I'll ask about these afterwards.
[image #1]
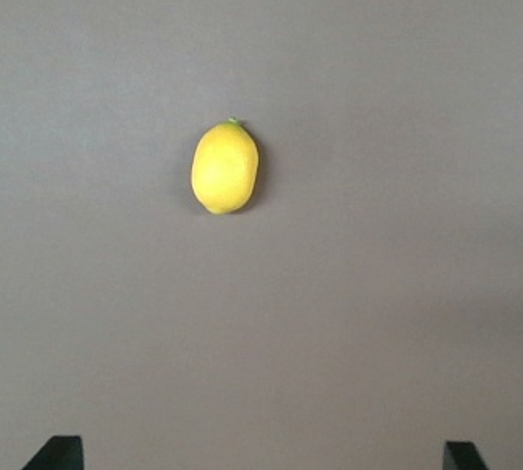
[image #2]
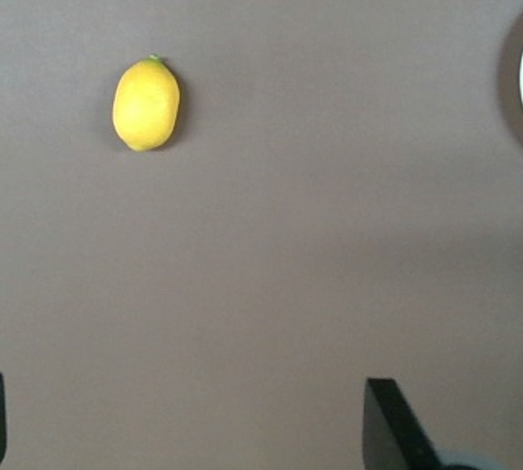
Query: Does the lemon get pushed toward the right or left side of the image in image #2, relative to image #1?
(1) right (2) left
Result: (2) left
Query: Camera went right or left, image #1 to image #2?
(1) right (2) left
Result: (1) right
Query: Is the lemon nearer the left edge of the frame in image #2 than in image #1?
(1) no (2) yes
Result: (2) yes
